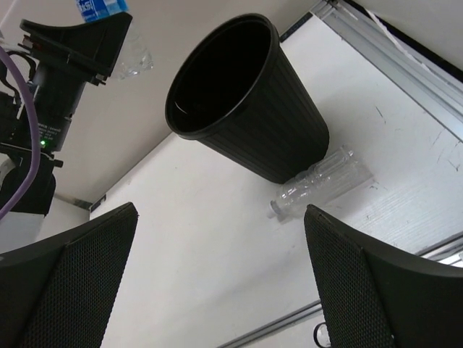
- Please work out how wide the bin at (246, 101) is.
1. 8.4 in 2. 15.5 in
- 1. 8.4 in
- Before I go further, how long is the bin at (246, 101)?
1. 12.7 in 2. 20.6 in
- 1. 12.7 in
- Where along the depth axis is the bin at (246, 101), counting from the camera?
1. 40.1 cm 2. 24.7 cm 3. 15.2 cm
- 1. 40.1 cm
